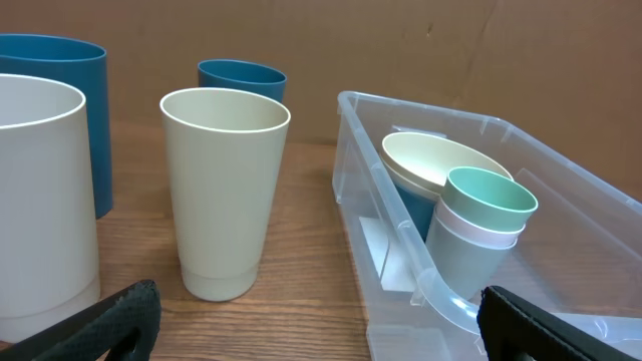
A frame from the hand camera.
> The container at (572, 266) is the target. Does the cream tumbler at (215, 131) need to go farther from the camera or closer to it to reach it? Answer with one word.
farther
> In the photo, compared with the container at (572, 266), is the blue cup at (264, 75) down or up?
up
> The blue cup right or left of gripper?
left
> In the picture, would the blue cup be moved right or left to get to the container at (572, 266)?
right
> Going sideways, which direction moves the gripper toward the cream tumbler: right or left?
left
> Answer up or down. In the frame, which way is the container at (572, 266) from the cream tumbler?
down
